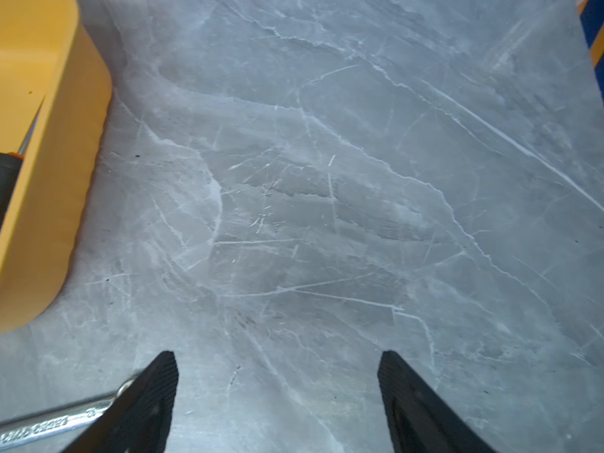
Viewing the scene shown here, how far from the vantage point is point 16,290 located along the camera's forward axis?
13.4cm

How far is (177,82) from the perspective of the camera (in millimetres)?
230

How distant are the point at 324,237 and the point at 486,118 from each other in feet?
0.659

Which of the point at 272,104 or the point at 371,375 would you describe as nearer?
the point at 371,375

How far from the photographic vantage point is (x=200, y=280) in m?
0.193

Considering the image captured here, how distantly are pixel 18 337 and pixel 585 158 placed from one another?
0.503 m

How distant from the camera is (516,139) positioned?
10.25 inches

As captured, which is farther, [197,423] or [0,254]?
[197,423]

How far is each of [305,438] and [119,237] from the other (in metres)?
0.196

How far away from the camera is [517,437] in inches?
7.85

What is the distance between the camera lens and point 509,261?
0.755 feet

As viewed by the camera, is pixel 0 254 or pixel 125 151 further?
pixel 125 151

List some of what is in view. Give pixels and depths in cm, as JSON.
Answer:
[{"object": "bin", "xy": [57, 196], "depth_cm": 15.7}]

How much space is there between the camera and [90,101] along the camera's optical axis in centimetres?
18.2

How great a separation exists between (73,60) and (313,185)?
18.9cm

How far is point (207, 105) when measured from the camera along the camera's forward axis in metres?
0.228

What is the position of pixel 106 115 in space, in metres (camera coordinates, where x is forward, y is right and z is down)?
(0.207, -0.171, -0.091)

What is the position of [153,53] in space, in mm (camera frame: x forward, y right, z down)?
(234, -146, -158)
